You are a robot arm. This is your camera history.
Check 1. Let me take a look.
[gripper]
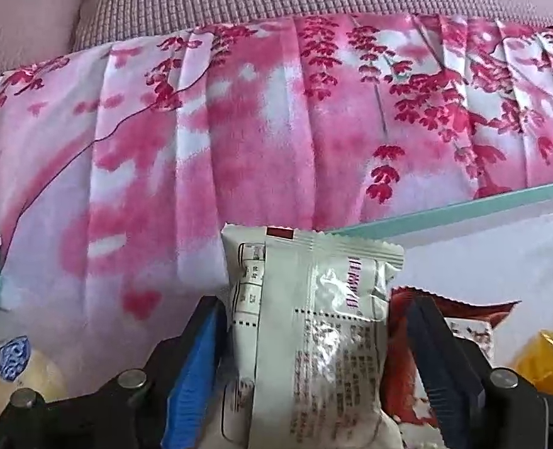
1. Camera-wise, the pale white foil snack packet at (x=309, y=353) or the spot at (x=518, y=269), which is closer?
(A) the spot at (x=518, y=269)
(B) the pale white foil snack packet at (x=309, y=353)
(B) the pale white foil snack packet at (x=309, y=353)
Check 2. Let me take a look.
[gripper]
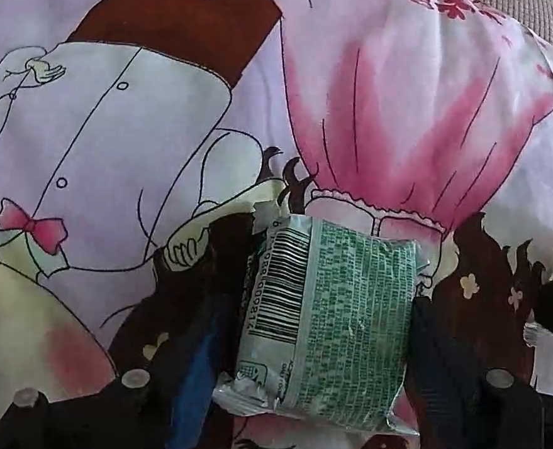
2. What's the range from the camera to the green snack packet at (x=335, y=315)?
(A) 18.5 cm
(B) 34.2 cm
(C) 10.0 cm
(C) 10.0 cm
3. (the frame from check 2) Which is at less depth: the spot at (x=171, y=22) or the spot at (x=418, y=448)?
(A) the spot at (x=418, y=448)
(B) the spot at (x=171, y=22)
(A) the spot at (x=418, y=448)
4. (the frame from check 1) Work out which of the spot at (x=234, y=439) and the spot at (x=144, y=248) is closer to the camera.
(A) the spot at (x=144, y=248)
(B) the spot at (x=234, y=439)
(B) the spot at (x=234, y=439)
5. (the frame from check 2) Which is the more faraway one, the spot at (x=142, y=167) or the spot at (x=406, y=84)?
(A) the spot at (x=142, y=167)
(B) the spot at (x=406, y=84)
(B) the spot at (x=406, y=84)
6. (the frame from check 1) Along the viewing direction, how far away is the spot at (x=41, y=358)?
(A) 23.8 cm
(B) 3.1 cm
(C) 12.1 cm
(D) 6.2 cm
(C) 12.1 cm
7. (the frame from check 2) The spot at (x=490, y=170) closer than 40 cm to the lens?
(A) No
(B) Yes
(B) Yes
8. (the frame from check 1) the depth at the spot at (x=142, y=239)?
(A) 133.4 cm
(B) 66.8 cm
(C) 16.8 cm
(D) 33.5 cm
(C) 16.8 cm
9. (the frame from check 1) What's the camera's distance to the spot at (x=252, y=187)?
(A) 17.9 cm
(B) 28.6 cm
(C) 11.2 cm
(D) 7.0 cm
(A) 17.9 cm
